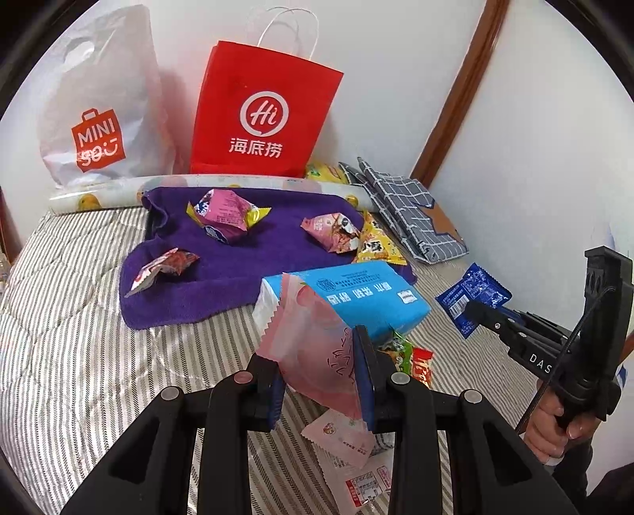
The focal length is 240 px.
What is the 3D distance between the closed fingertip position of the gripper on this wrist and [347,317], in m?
0.06

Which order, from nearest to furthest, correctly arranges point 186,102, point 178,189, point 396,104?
point 178,189 → point 186,102 → point 396,104

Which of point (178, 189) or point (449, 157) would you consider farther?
point (449, 157)

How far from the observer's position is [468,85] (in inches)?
19.72

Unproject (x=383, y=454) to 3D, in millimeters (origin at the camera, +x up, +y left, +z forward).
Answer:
(-141, -47, 141)

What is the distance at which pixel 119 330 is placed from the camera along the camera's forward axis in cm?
15.8

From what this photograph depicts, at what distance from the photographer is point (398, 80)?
0.48 meters

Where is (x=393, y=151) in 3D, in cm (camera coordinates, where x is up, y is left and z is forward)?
(36.1, -21.8, 66.0)

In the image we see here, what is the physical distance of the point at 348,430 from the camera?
5.91 inches

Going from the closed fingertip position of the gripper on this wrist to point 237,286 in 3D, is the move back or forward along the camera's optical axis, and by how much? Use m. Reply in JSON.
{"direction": "forward", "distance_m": 0.079}

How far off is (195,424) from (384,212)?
507 mm

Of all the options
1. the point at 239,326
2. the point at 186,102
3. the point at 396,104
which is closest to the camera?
the point at 239,326

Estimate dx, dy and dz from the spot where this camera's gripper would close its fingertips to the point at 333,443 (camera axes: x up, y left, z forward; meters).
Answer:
(-0.090, -0.008, 0.012)

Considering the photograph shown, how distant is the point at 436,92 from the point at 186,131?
2.292 feet

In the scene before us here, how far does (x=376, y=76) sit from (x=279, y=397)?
26.23 inches

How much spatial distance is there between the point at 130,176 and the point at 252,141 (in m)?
0.22

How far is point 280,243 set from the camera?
0.33m

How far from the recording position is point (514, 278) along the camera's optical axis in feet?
1.71

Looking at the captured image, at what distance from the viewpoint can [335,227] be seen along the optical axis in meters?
0.33

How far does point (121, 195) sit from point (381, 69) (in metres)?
0.62

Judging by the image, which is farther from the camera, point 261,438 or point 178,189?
point 178,189

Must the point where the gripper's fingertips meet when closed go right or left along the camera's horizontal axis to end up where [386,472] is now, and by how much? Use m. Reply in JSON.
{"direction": "right", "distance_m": 0.047}

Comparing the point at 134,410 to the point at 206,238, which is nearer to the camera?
the point at 134,410

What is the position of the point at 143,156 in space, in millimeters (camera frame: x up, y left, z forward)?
(173, 273, 269)

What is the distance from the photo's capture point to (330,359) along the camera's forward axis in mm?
102

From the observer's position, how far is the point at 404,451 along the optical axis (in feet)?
0.15

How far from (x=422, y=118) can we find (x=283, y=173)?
0.50 m
